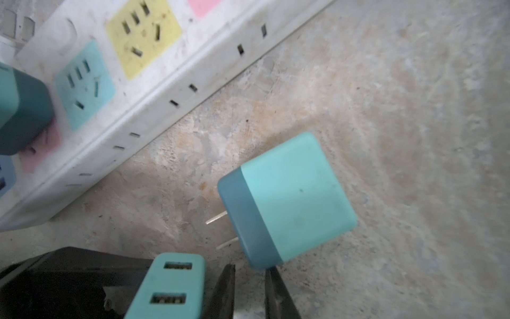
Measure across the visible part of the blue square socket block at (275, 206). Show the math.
Actual size ≈ 4.6 cm
Edges: (234, 227), (335, 177)
Apparent size = √((335 − 234)² + (227 − 177)²) = 113 px
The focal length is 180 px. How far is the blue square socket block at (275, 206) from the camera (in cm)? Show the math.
Depth = focal length × actual size / apparent size = 180 × 4.6 / 113 = 7.3 cm
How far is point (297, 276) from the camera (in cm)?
9.7
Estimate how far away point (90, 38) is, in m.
0.095
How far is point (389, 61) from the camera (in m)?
0.090
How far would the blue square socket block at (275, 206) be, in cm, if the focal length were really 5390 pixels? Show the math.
Depth = focal length × actual size / apparent size = 5390 × 4.6 / 113 = 219.4 cm
